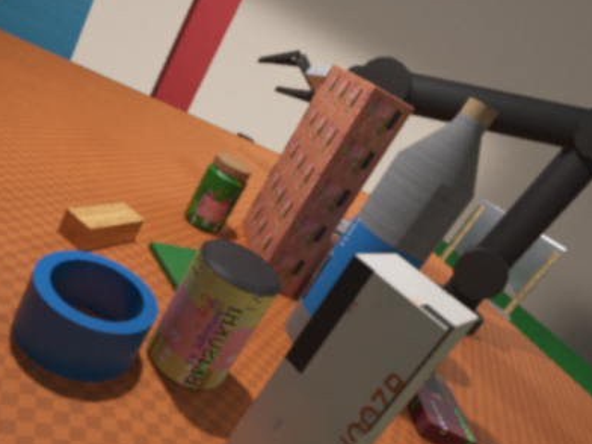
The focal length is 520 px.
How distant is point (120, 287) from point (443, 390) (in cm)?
41.3

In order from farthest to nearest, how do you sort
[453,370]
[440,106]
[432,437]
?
[440,106], [453,370], [432,437]

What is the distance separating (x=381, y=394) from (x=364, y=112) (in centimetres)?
36.1

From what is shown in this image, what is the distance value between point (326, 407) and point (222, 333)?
10.3 centimetres

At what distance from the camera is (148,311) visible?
1.297 feet

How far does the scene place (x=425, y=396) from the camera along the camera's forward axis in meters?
0.596

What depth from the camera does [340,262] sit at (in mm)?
558

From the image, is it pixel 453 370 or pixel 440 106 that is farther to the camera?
pixel 440 106

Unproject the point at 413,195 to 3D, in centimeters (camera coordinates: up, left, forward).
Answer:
(2.5, -11.1, 51.9)

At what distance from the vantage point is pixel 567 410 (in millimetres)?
888

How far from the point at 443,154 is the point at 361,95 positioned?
14.0 cm

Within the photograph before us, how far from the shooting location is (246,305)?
15.39 inches

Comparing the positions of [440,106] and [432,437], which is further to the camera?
[440,106]

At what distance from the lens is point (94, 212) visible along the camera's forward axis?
53.1 centimetres

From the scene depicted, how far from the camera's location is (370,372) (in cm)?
32.2

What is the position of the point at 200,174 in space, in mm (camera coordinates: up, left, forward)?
(87, 177, 937)

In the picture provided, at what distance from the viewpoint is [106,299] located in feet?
1.408
